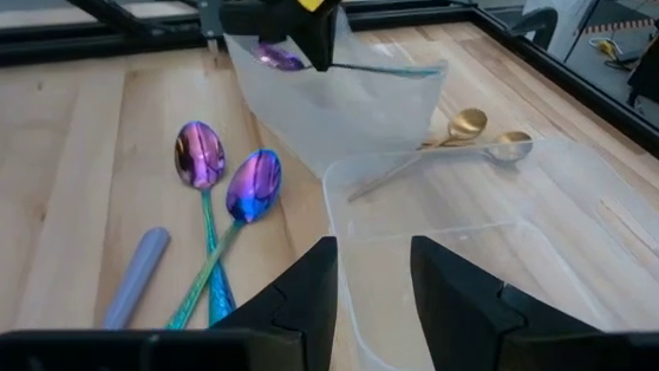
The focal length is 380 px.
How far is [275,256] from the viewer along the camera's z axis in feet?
0.948

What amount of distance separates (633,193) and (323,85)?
1.031 feet

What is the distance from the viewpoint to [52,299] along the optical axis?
26.1cm

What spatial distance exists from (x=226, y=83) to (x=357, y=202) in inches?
9.60

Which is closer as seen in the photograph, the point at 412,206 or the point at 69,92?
the point at 412,206

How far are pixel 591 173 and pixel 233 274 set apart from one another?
0.347m

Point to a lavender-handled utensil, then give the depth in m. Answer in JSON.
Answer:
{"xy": [135, 279], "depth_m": 0.266}

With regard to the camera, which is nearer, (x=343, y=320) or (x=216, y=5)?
(x=343, y=320)

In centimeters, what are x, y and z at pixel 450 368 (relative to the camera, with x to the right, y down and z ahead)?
(2.6, 3.8, 7.9)

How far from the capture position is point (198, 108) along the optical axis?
1.402 ft

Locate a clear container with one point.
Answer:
(324, 92)

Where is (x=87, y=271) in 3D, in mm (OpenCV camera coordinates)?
(-171, 61, 277)

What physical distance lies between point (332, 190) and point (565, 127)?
0.929 feet

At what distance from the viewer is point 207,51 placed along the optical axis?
52.3 cm

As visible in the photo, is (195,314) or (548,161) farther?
(548,161)

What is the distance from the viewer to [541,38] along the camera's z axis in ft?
1.833

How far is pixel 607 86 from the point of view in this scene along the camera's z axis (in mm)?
2116

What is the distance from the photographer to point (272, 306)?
6.5 centimetres

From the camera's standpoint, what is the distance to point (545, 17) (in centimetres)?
54.4
